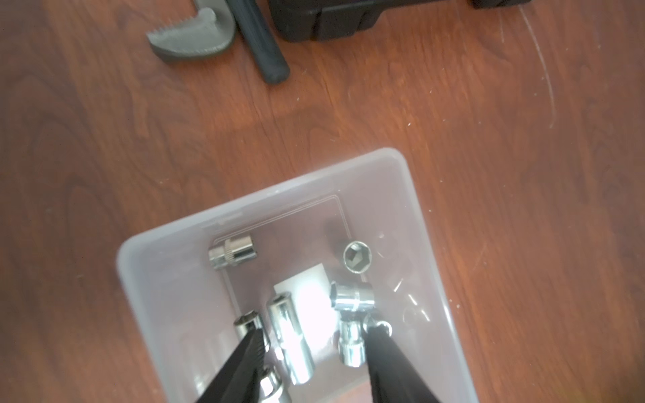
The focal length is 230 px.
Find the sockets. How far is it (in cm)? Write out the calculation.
Position in the image: (290, 331)
Edge pixels: (277, 343), (303, 334)
Span in pixels = √((303 − 277)² + (343 − 334)²) = 28 px
Real span ≈ 1.7 cm
Distance from the camera = focal length × real span ÷ span in pixels = 230 × 1.7 ÷ 28 = 14.0 cm
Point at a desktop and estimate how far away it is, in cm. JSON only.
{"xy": [489, 139], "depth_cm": 18.8}
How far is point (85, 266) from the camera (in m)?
0.135
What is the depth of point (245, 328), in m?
0.136
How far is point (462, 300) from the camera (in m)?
0.181
